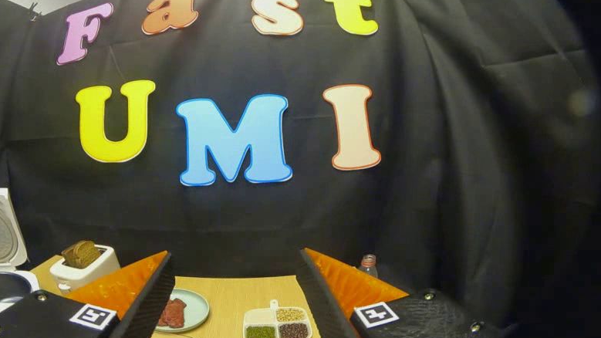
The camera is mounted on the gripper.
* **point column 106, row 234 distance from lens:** 0.63 m
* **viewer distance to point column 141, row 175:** 0.66 m
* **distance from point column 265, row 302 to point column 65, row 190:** 0.79 m
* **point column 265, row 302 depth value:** 0.58 m
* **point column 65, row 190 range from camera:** 0.58 m
